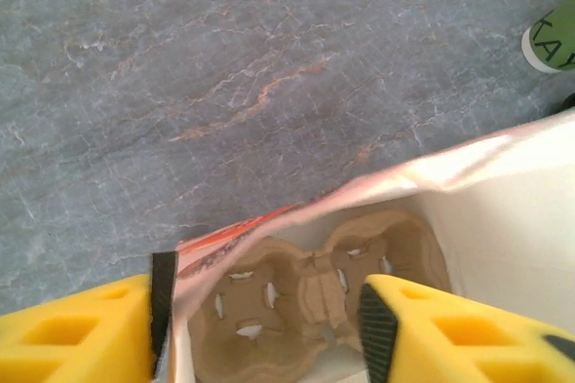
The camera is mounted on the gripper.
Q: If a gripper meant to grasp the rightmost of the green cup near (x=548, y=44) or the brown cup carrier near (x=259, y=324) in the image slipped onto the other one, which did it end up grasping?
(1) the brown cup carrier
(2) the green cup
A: 1
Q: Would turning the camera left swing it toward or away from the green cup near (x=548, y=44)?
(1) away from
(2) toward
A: 1
